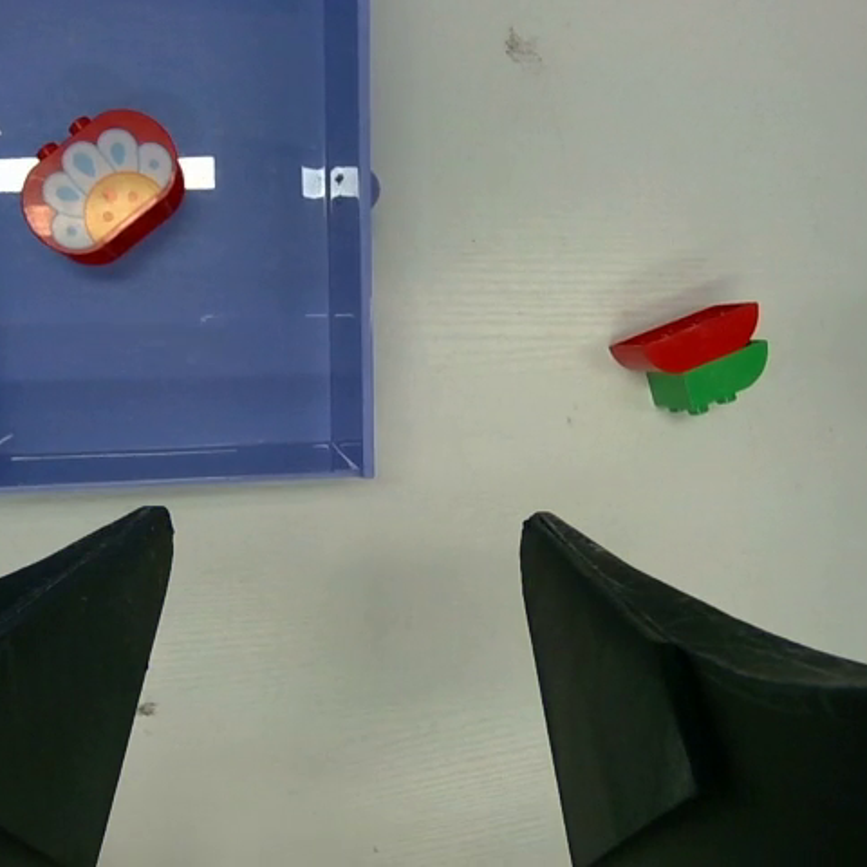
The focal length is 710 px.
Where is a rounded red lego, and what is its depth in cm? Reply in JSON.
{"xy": [98, 190], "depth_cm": 26.3}
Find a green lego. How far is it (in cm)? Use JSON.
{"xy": [712, 383], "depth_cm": 33.2}
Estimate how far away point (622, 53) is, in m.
0.335
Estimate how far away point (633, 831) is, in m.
0.085
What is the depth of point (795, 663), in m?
0.071
